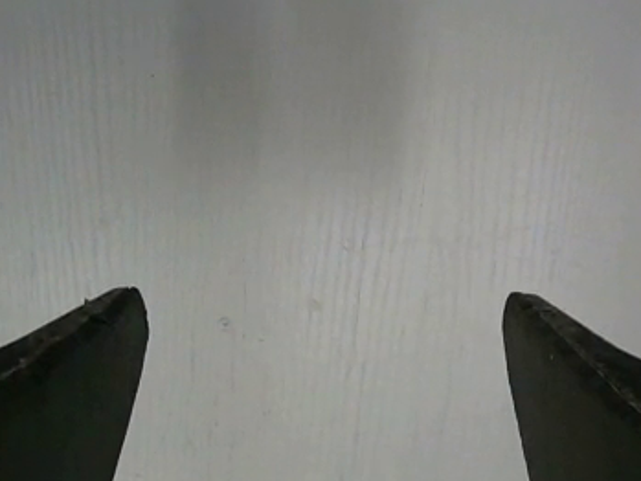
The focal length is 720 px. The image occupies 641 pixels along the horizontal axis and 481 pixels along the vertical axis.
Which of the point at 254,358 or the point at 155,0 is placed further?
the point at 254,358

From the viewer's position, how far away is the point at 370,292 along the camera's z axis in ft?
0.789

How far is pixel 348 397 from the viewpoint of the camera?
0.254 meters

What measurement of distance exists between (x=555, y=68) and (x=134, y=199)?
13.6 centimetres

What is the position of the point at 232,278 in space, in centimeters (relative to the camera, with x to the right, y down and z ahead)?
(-2.8, 1.2, 23.4)

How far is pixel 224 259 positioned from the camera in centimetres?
23.1

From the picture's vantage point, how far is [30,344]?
0.366 feet

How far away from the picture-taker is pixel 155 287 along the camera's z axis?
0.232 m

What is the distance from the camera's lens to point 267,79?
8.38 inches

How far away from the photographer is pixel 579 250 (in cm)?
24.3

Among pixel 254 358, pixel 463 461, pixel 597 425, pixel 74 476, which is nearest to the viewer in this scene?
pixel 597 425

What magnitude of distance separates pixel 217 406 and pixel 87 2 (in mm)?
136

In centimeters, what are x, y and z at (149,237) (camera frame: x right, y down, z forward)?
(-5.3, -0.1, 22.6)

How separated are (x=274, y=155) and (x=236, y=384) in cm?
8.1

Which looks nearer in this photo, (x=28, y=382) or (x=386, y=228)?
(x=28, y=382)

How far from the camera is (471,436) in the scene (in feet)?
0.871

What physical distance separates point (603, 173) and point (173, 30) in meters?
0.143

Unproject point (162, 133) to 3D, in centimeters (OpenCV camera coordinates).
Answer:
(-4.7, -3.2, 21.5)

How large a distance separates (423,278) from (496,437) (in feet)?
0.239

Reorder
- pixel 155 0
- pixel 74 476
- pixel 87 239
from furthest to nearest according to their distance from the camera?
pixel 87 239, pixel 155 0, pixel 74 476

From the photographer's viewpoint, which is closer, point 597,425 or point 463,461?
point 597,425

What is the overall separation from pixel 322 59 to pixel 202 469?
148 mm

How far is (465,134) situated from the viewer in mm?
225
